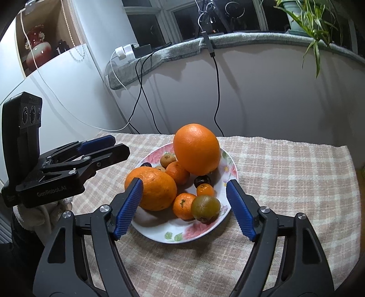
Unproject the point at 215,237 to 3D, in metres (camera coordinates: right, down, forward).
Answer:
(0.041, 0.121, 0.149)

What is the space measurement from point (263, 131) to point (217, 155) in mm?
302

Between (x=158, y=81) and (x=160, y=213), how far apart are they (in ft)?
1.300

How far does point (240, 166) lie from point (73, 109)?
23.30 inches

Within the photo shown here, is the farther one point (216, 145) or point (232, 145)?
point (232, 145)

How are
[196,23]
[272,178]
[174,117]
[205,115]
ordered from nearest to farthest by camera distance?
[272,178] < [205,115] < [174,117] < [196,23]

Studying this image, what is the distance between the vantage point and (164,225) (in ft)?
0.560

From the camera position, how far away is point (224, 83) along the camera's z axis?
34.9cm

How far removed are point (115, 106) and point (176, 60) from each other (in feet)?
1.317

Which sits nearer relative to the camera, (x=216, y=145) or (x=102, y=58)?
(x=216, y=145)

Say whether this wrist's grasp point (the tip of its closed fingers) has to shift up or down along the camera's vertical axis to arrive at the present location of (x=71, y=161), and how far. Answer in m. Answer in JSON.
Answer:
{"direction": "up", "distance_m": 0.020}

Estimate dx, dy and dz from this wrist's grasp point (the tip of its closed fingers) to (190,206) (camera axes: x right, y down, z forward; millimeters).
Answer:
(8, 41, 34)

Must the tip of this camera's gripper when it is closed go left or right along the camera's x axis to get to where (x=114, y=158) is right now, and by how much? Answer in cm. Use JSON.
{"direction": "left", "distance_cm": 7.4}

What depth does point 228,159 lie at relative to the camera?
0.659 ft

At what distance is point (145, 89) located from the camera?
47.6 centimetres

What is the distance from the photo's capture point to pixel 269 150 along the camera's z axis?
0.731 feet

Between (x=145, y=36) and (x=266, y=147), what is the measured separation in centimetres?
103.1

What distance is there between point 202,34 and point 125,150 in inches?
12.39

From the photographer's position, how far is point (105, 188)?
277 millimetres

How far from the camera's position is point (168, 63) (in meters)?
0.367

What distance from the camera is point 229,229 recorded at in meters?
0.152

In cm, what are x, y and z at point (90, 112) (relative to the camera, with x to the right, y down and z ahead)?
(-39.6, -13.5, 48.9)

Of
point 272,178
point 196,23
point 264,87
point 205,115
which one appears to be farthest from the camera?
point 196,23

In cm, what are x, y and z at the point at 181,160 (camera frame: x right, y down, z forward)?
(-0.4, 2.2, 19.7)

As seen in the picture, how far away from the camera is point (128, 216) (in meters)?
0.076

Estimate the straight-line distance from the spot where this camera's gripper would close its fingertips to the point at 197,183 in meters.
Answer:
0.075

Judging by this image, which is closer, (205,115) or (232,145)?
(232,145)
